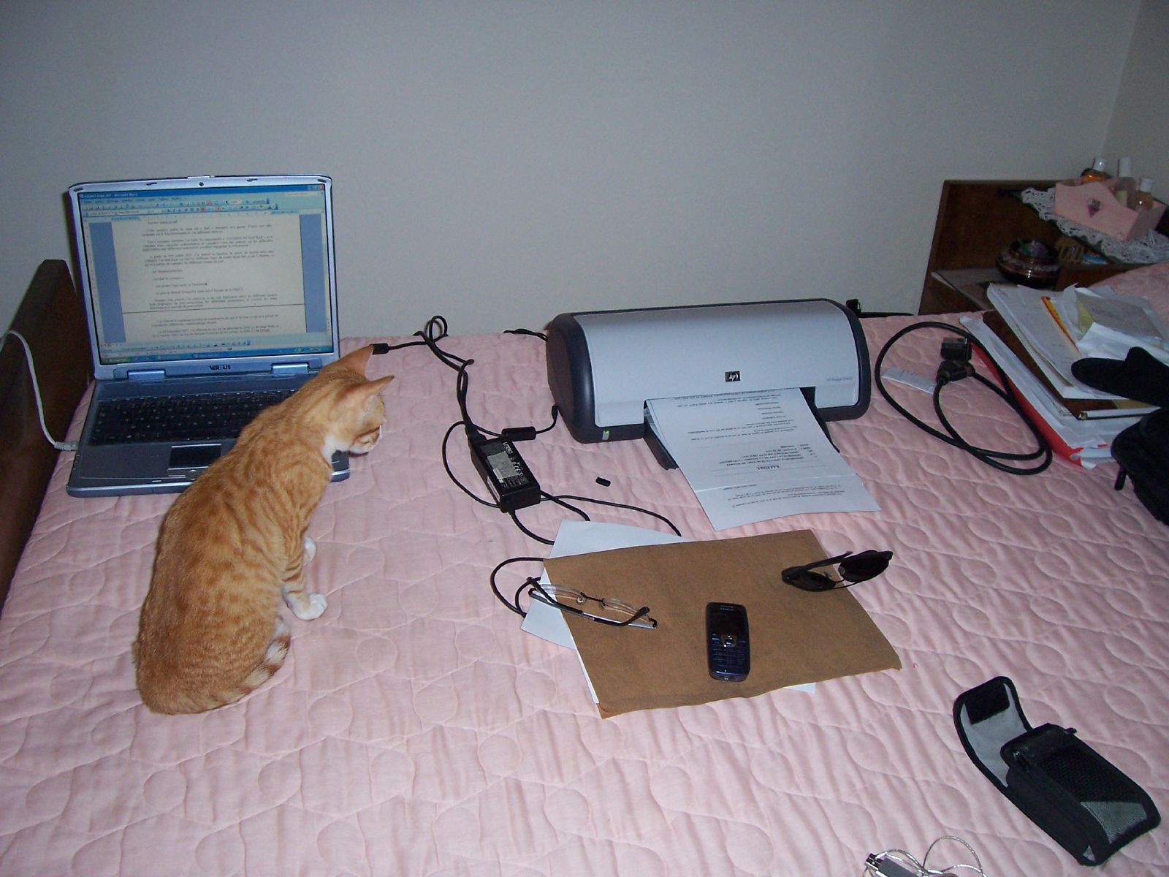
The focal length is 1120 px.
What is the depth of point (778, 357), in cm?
139.4
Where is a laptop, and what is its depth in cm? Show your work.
Position in the image: (198, 319)
Edges: (116, 494), (261, 178)
Size in the image = sqrt((261 - 116)**2 + (494 - 178)**2) = 348 px
Real size ~ 41.6 cm
Depth = focal length * real size / size in the image = 1120 * 41.6 / 348 = 133.9 cm
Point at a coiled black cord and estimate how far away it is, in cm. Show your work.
Position in the image: (953, 377)
Edges: (892, 337), (1042, 471)
Size in the image = sqrt((1042 - 892)**2 + (471 - 337)**2) = 201 px
Real size ~ 25.2 cm
Depth = focal length * real size / size in the image = 1120 * 25.2 / 201 = 140.4 cm
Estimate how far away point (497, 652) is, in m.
1.107
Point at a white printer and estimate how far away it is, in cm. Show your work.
Position in the image: (701, 359)
Edges: (549, 371), (868, 348)
Size in the image = sqrt((868 - 549)**2 + (371 - 348)**2) = 320 px
Real size ~ 39.5 cm
Depth = focal length * real size / size in the image = 1120 * 39.5 / 320 = 138.2 cm
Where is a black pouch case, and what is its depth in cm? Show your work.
Position in the image: (1052, 775)
Edges: (956, 699), (1129, 840)
Size in the image = sqrt((1129 - 956)**2 + (840 - 699)**2) = 223 px
Real size ~ 20.2 cm
Depth = focal length * real size / size in the image = 1120 * 20.2 / 223 = 101.5 cm
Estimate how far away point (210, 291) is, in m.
1.349
